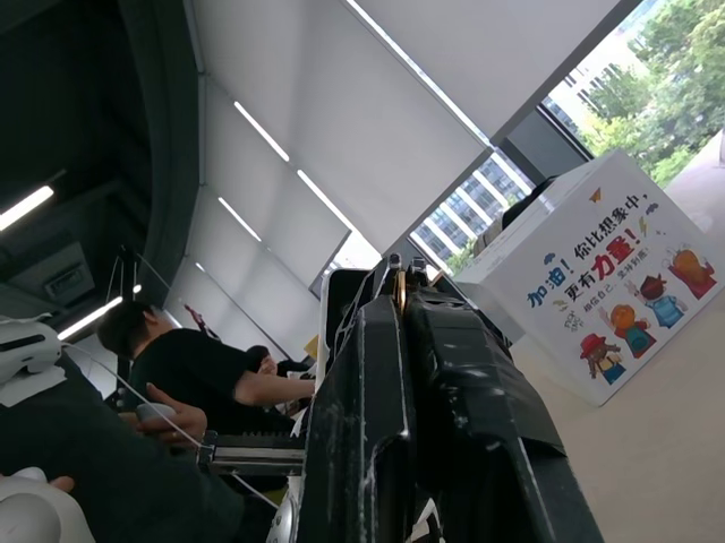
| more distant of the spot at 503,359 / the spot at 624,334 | the spot at 624,334 |
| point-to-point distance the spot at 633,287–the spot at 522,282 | 83mm |
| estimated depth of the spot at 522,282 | 318mm |
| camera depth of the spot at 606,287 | 321mm |
